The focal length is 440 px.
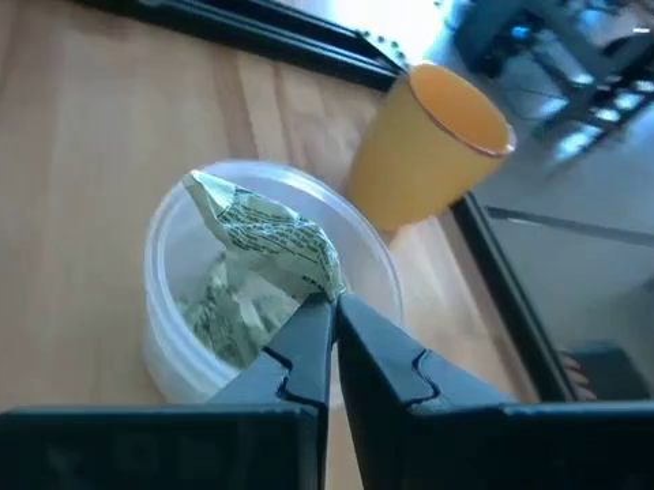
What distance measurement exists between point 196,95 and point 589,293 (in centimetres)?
231.0

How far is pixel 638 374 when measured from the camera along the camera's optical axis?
6.539 ft

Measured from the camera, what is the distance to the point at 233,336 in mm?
198

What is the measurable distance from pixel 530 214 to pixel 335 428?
7.728 ft

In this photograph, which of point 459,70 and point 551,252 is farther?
point 459,70

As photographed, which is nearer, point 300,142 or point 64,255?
point 64,255

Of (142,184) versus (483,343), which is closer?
(142,184)

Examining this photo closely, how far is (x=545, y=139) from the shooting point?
3.05 meters

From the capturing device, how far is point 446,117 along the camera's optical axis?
32.8cm

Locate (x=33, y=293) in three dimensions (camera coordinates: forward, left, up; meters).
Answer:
(0.198, 0.137, -0.023)

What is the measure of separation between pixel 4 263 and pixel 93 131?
10.4 cm

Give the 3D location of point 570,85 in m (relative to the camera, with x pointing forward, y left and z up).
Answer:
(3.027, -1.610, 1.064)

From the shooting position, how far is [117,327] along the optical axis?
209mm

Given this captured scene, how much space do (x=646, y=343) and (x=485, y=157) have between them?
242.1cm

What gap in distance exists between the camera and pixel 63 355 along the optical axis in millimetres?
190

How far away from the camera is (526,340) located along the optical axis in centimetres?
34.5

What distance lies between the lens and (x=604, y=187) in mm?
3060

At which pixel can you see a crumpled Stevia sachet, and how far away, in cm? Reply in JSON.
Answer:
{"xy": [262, 234], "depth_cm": 11.6}
